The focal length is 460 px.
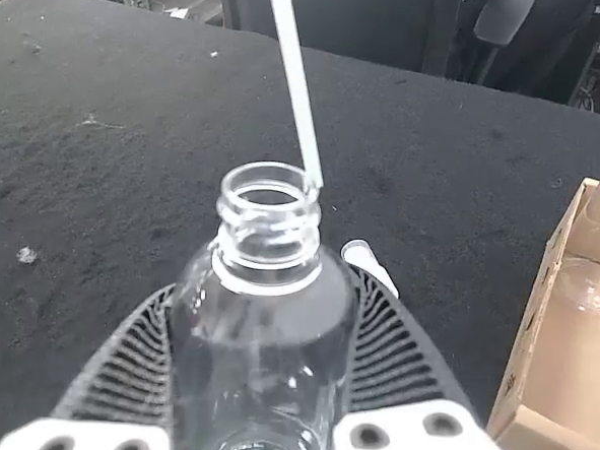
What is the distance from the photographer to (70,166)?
1.267 feet

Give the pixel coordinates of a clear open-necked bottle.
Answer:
(265,278)

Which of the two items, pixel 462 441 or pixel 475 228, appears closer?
pixel 462 441

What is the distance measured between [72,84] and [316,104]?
0.264 metres

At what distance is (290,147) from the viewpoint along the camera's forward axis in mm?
396

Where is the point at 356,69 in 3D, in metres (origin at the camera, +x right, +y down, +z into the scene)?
(0.060, -0.163, 0.483)

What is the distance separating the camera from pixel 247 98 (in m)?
0.454

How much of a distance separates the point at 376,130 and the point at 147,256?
219 mm

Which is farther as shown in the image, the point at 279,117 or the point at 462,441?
the point at 279,117

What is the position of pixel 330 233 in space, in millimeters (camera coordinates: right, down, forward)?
(21, 6, 319)

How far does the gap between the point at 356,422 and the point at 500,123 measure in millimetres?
385

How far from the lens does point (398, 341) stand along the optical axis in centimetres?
10.1

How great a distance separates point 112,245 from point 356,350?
0.263 meters

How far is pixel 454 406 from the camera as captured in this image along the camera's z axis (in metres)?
0.084

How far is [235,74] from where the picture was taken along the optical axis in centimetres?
48.9

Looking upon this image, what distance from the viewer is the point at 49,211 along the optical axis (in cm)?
34.8

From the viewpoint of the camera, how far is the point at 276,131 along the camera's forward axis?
0.413 meters
